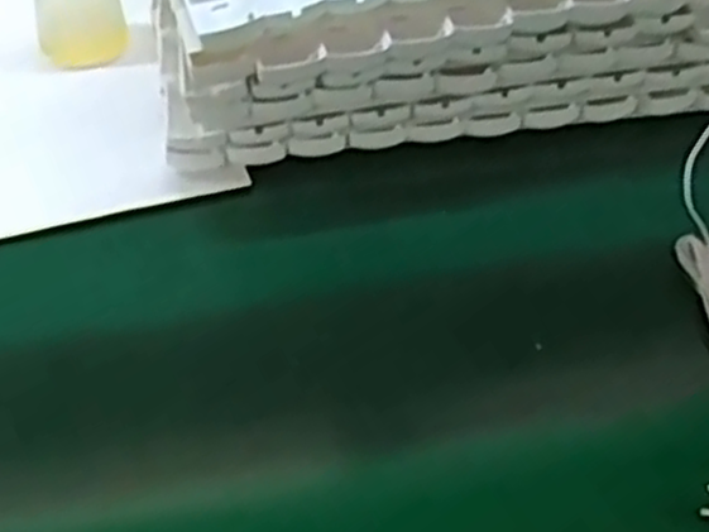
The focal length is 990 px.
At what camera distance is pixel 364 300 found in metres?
0.78

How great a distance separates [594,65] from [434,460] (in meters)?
0.35

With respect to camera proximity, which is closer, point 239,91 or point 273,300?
point 239,91

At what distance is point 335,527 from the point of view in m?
0.86

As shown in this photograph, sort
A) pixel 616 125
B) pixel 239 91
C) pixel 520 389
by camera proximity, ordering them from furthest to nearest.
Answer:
pixel 520 389, pixel 616 125, pixel 239 91

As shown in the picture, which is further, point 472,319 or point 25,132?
point 472,319

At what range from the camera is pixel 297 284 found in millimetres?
772

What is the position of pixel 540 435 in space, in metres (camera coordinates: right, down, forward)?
(0.139, 0.126, 0.754)

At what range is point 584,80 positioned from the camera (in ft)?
2.15

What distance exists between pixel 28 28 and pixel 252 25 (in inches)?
11.16

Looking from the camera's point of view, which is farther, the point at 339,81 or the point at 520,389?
the point at 520,389

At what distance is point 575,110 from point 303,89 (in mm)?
193

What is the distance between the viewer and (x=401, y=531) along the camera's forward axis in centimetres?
85.1

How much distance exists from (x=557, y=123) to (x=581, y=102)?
21 millimetres

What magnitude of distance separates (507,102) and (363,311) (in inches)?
8.44

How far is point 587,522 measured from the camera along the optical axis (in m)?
0.75

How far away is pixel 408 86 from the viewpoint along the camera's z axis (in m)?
0.63

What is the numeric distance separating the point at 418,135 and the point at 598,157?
120 mm

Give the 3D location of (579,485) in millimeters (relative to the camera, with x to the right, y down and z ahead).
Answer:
(164, 160, 736)

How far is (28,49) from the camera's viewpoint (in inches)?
29.63

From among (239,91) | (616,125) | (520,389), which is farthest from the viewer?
(520,389)

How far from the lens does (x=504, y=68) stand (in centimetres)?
63.2

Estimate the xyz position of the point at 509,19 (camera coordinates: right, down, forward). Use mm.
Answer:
(94, -149, 593)
